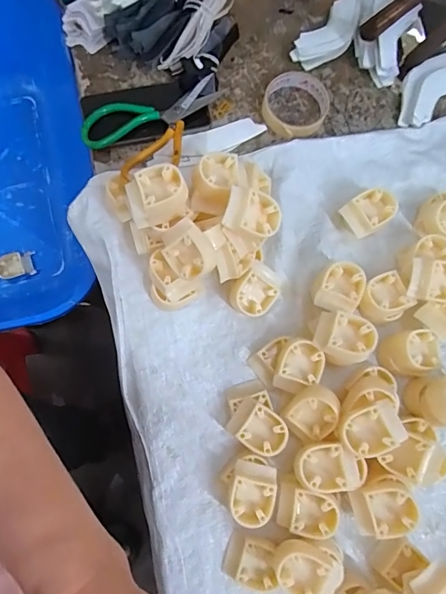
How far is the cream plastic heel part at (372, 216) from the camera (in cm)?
52.9
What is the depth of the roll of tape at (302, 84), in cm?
56.9
